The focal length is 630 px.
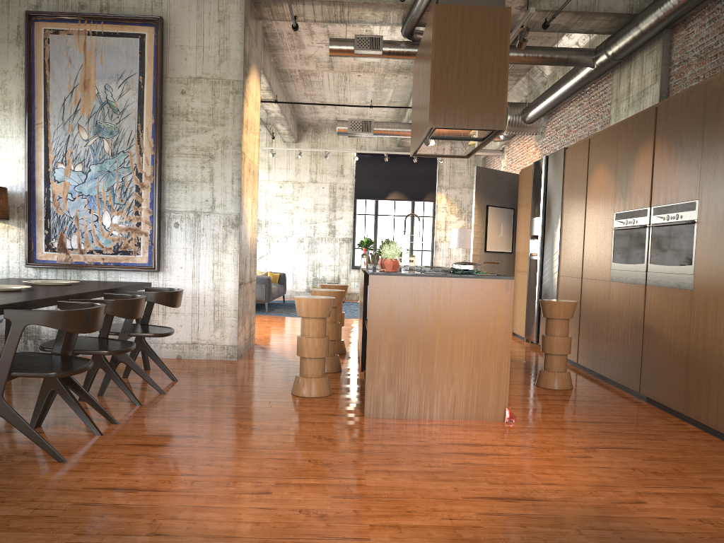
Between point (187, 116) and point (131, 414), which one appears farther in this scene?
point (187, 116)

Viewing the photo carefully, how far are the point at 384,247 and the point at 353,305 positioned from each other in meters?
11.0

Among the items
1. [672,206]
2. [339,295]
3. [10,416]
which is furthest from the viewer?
[339,295]

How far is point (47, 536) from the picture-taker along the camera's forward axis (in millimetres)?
3027

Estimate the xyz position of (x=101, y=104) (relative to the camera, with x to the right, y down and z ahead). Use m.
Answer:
(-3.21, -2.31, 7.72)

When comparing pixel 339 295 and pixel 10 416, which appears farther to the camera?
pixel 339 295

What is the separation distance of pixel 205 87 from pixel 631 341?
583cm

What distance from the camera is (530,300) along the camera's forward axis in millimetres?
10388

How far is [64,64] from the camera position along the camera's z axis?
7675mm

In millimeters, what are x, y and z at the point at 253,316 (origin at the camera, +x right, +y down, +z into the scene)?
(-1607, 365, 9277)

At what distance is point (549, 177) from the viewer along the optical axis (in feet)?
31.6

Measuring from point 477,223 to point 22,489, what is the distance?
9.56 metres

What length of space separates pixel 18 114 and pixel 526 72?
953 cm

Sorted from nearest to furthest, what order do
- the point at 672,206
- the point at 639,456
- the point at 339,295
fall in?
the point at 639,456 → the point at 672,206 → the point at 339,295

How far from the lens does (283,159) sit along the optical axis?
18879 mm

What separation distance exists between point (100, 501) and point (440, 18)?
4.45m

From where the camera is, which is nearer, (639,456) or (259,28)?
(639,456)

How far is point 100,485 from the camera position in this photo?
3.69m

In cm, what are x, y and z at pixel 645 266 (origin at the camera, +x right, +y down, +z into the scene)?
(291, -26, 643)

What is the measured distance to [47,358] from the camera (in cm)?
450

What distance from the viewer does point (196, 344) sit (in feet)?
26.2

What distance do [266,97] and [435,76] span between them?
28.7 feet

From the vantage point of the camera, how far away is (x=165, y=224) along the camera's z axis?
7.88 meters
